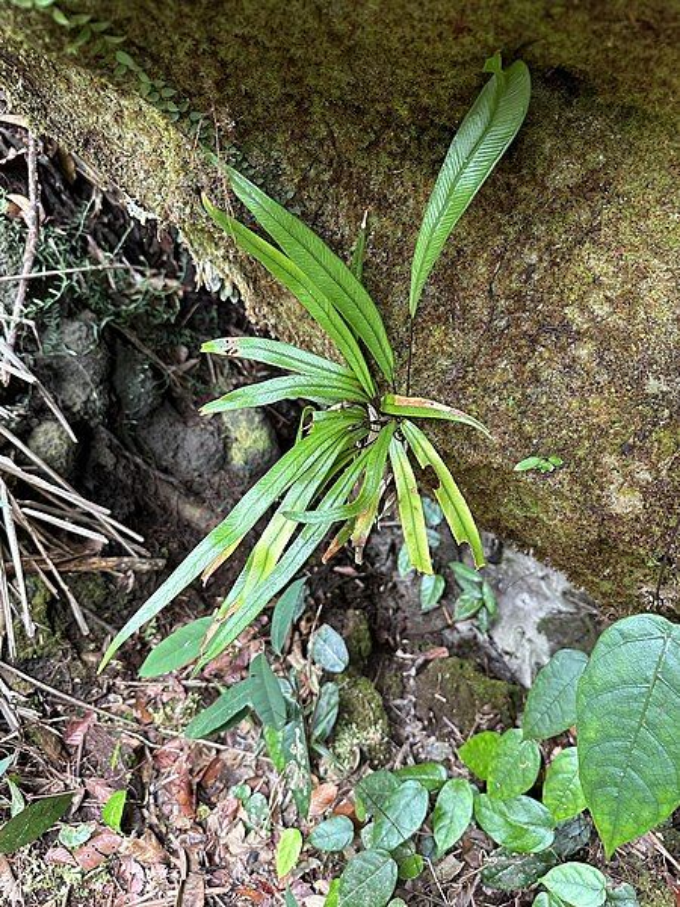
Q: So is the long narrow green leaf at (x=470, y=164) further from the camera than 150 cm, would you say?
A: no
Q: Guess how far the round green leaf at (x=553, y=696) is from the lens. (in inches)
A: Depth: 33.5 in.
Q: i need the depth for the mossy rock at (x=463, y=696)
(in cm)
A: 103.1 cm, roughly.
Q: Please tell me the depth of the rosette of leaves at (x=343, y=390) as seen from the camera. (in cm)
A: The depth is 81.3 cm.
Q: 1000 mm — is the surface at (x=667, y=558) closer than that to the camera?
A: yes
